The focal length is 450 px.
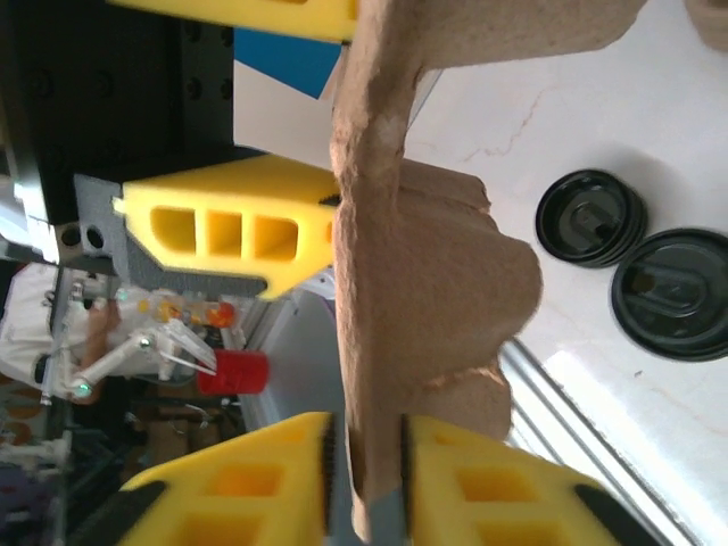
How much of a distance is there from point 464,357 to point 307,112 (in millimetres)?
695

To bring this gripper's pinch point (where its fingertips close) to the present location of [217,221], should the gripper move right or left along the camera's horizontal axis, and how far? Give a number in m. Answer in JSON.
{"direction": "left", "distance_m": 0.034}

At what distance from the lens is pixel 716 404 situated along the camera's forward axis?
354 millimetres

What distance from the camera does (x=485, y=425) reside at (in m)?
0.107

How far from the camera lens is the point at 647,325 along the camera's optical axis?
0.296 meters

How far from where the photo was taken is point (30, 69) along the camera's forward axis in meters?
0.092

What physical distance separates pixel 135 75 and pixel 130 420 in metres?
3.042

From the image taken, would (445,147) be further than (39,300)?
No

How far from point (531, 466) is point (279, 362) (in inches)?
34.70

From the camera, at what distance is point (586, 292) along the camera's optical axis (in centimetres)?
45.1

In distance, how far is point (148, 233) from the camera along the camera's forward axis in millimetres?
101

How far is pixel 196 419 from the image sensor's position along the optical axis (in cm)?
279.3

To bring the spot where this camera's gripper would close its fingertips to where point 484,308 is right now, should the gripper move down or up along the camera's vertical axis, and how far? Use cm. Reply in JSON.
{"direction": "up", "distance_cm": 2.7}

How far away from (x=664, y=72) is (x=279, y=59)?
19.23 inches

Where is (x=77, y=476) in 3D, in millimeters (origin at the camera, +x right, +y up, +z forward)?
(-1802, -1289, 2808)

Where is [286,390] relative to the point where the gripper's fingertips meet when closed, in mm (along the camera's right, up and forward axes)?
(-149, -196, 778)

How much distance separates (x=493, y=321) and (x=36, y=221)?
111 millimetres

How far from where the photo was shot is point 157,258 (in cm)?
10.4

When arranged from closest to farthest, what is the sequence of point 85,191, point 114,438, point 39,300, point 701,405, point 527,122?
point 85,191 < point 701,405 < point 527,122 < point 39,300 < point 114,438

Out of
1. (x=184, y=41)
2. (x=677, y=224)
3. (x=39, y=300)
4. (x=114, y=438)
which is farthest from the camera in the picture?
(x=114, y=438)

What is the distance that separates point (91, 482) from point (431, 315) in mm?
3520

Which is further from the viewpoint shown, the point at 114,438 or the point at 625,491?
the point at 114,438

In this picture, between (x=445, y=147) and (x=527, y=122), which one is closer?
(x=527, y=122)

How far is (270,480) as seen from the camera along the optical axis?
0.071 meters

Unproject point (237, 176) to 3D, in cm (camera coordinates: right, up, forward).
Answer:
(-3.1, 2.4, 11.2)

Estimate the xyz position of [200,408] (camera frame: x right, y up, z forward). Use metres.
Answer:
(-1.011, -0.853, 2.795)

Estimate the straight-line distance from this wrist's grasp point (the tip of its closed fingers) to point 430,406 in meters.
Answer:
0.014
